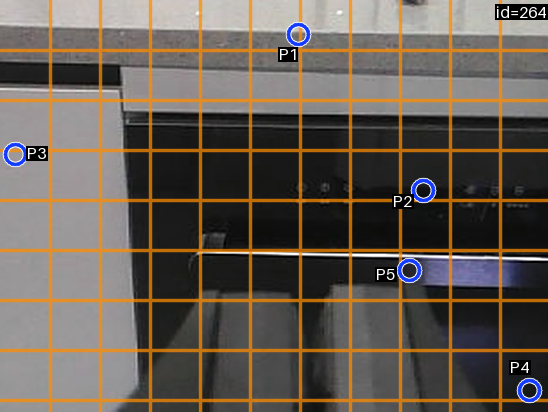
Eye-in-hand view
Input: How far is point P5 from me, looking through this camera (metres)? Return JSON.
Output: {"value_m": 0.906}
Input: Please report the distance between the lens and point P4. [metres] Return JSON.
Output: {"value_m": 1.004}
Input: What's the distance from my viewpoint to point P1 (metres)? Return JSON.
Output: {"value_m": 0.854}
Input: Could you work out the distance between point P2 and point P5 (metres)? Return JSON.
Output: {"value_m": 0.084}
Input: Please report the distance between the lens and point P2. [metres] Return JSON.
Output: {"value_m": 0.910}
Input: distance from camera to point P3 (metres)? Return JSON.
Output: {"value_m": 0.920}
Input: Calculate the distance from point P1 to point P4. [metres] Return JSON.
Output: {"value_m": 0.485}
